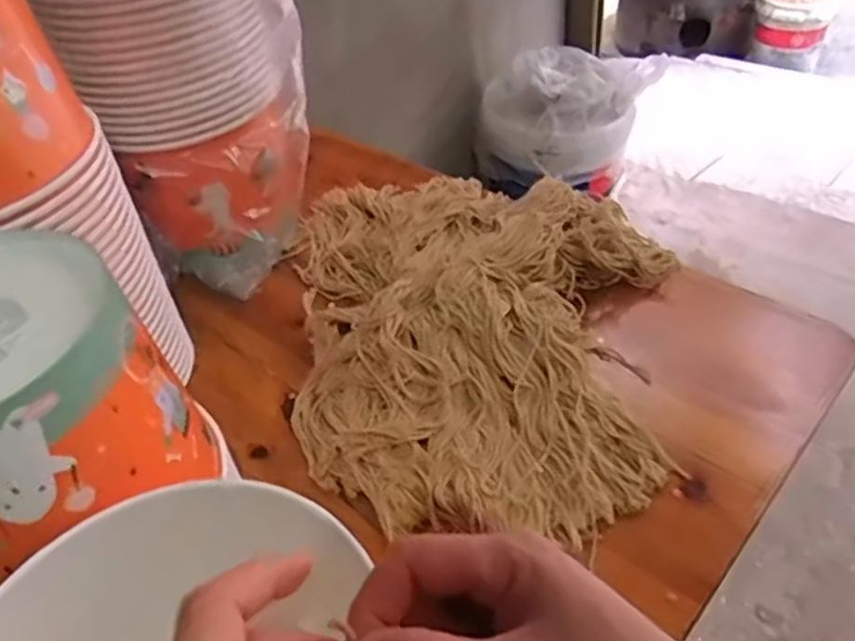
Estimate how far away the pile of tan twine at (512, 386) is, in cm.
53.9
